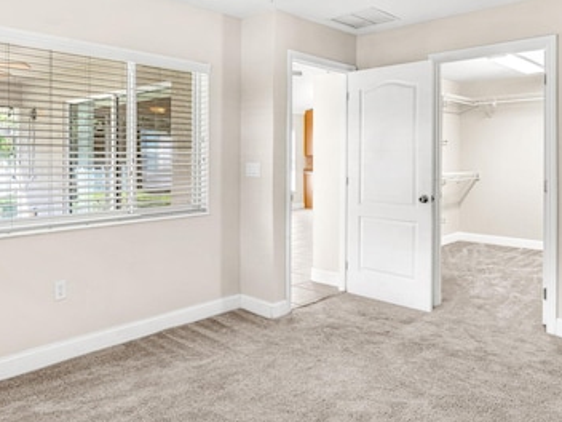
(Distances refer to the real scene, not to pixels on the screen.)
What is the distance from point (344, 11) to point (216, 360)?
2837 millimetres

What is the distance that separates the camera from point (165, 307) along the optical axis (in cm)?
374

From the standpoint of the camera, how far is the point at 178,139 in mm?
3733

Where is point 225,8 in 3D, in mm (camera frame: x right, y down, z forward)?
(-449, -1640, 3715)

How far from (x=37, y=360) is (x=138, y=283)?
0.80 m

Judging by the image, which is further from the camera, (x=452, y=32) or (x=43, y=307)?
(x=452, y=32)

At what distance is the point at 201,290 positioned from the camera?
399cm

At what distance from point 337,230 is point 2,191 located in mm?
3102

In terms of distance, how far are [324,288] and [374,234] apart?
32.2 inches

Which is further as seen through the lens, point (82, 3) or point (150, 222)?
point (150, 222)

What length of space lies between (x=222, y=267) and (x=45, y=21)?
2.31m

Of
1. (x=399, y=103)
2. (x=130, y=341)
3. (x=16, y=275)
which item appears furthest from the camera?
(x=399, y=103)

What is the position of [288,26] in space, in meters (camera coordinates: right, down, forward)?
(0.06, -1.55, 3.88)

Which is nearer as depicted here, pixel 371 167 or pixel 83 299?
pixel 83 299

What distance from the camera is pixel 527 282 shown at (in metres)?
5.15

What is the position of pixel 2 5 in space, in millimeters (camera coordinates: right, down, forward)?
(-1666, -1225, 2687)

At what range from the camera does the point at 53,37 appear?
2.91 metres

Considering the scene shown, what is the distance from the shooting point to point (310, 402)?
271 cm

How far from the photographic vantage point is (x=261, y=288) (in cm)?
409

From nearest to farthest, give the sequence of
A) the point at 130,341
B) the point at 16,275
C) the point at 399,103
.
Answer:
the point at 16,275, the point at 130,341, the point at 399,103

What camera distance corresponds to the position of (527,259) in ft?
20.3

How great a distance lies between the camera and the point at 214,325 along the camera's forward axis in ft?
12.6

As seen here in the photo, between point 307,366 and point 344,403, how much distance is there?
481mm
